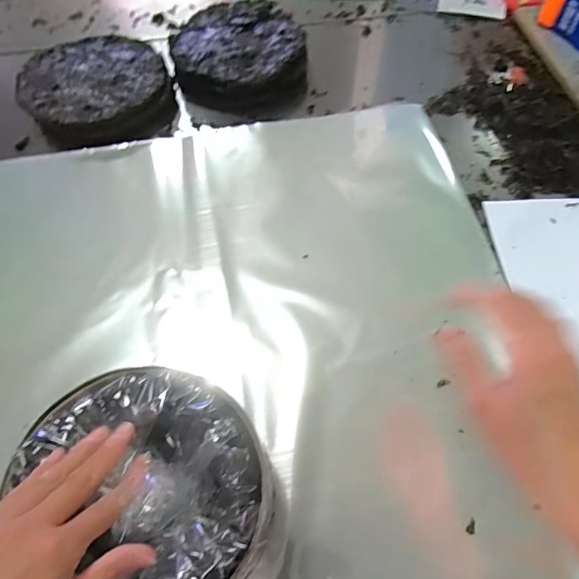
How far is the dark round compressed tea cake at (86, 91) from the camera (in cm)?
64.3
